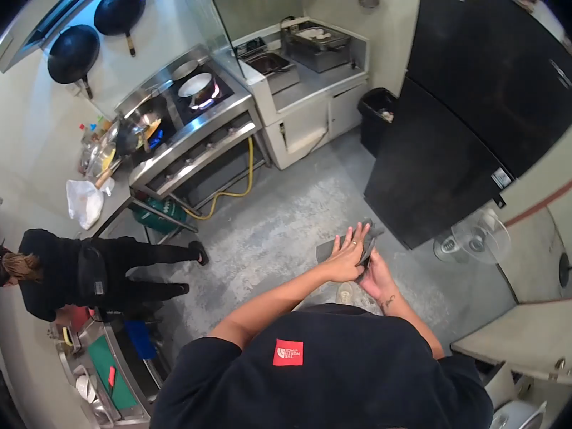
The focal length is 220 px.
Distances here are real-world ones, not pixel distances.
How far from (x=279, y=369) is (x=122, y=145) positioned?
50.39 inches

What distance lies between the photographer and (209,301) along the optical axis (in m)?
1.453

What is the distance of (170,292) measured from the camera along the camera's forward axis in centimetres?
155.5

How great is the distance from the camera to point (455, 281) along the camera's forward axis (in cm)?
119.5

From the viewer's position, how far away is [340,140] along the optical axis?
1.797m

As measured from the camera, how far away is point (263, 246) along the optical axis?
5.071 feet

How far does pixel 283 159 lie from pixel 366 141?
2.099 ft

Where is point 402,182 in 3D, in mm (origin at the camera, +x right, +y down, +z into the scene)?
(781, -217, 1321)

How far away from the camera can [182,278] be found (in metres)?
1.556

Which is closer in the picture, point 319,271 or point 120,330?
point 319,271

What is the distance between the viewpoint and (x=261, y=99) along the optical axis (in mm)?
1000

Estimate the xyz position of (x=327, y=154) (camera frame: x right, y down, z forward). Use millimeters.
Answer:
(338, -486, 1723)

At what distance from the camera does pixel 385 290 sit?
1.343ft

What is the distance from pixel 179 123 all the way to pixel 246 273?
1.064m

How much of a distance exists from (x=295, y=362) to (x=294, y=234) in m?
1.337

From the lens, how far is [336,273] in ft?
1.332

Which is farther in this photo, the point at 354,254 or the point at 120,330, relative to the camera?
the point at 120,330

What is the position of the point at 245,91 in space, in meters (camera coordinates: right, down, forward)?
(-0.193, -0.596, 0.934)

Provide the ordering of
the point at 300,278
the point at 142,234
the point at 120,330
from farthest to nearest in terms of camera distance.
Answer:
the point at 142,234
the point at 120,330
the point at 300,278

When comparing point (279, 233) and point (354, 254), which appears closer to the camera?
point (354, 254)

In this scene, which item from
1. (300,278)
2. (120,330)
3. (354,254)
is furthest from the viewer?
(120,330)

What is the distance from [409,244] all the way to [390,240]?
5.61 inches

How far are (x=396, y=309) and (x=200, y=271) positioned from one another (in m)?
1.471
